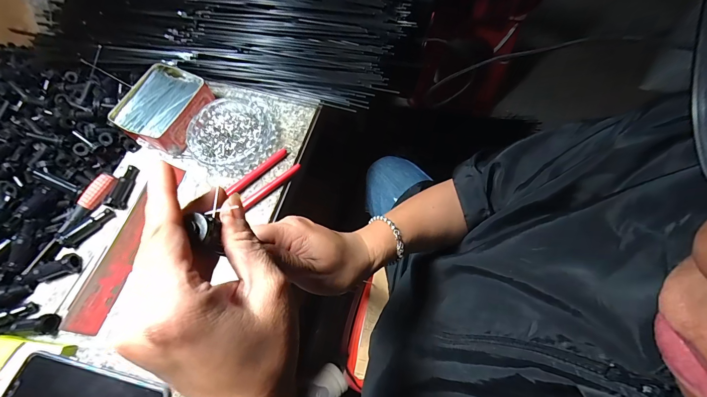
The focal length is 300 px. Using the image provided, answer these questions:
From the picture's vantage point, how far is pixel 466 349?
0.252 meters

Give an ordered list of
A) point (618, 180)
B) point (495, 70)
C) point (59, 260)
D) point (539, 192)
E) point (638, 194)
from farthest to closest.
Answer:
point (495, 70)
point (59, 260)
point (539, 192)
point (618, 180)
point (638, 194)

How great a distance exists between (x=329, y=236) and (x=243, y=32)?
439 millimetres

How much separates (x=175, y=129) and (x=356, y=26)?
33.1 cm

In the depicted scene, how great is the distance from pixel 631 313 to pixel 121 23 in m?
0.730

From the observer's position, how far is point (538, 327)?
0.221 m

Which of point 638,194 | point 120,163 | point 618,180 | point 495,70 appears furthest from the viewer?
point 495,70

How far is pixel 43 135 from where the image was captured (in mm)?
438

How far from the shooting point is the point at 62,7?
509mm

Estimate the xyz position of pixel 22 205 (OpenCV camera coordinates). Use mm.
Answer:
(-437, 9, 401)

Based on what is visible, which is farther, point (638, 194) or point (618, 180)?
point (618, 180)

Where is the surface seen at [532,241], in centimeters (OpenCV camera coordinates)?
(14.5, 3.5, 24.6)

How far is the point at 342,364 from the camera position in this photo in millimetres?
780

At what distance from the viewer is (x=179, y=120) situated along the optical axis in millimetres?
472

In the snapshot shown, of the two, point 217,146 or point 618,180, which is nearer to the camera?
point 618,180

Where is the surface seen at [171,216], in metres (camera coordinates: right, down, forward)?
(-0.084, 0.008, 0.139)

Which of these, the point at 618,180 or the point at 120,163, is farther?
the point at 120,163

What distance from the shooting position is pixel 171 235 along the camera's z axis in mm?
134

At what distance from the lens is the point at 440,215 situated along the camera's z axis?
330mm

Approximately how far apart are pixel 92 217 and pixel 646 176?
611mm

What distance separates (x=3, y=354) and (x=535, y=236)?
1.896 feet

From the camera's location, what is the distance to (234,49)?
49.5 cm

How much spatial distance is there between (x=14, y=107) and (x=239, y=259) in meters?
0.599
